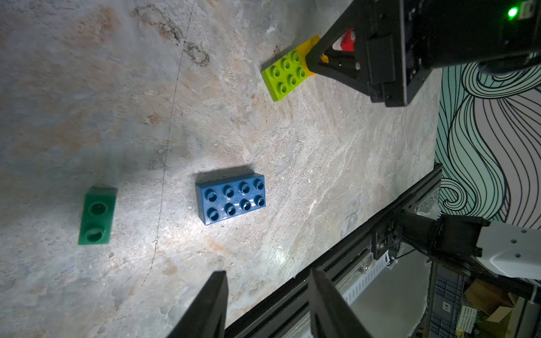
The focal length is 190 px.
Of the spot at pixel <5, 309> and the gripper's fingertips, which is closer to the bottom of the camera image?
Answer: The spot at pixel <5, 309>
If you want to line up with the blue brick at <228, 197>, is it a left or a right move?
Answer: left
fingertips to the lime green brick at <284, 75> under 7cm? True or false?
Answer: False
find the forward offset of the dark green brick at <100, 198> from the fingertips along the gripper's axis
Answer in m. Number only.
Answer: 0.038
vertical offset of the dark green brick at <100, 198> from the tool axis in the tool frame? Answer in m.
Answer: 0.020 up
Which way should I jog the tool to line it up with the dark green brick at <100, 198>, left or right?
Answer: left
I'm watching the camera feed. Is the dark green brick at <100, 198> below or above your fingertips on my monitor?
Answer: Above
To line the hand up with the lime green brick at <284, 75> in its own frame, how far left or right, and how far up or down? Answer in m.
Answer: 0.018 to the right / 0.083 up
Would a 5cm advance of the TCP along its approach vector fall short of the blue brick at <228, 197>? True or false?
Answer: True
